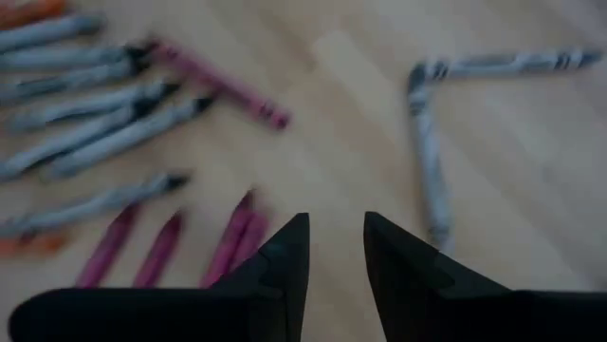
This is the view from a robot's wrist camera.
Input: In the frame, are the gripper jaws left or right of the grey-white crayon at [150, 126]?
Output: right
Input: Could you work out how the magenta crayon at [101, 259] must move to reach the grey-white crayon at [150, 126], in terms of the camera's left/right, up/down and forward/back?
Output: right 1.8 cm, up 6.3 cm, forward 1.0 cm
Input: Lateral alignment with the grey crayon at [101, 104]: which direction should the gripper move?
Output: left
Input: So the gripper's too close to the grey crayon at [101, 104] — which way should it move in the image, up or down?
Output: down
